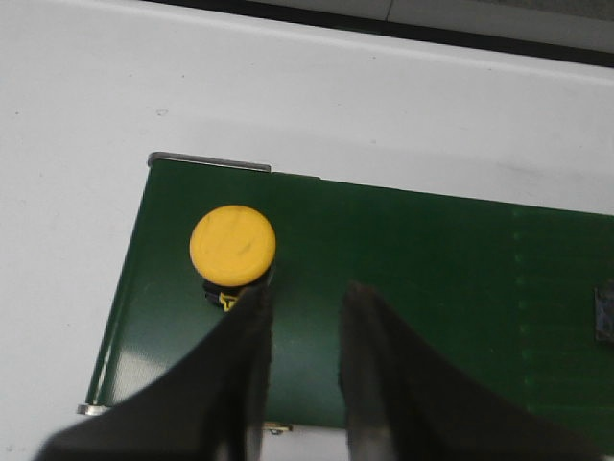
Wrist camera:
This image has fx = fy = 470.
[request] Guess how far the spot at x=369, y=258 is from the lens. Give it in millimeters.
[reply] ~287 millimeters
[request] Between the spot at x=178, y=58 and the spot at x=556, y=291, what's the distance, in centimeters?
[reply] ~34.6 centimeters
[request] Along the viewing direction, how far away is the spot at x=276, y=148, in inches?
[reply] ~15.3 inches
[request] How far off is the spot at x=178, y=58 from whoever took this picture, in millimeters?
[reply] ~416 millimeters
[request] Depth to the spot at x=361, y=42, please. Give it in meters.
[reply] ~0.438 meters
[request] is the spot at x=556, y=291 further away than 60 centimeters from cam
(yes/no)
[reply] no
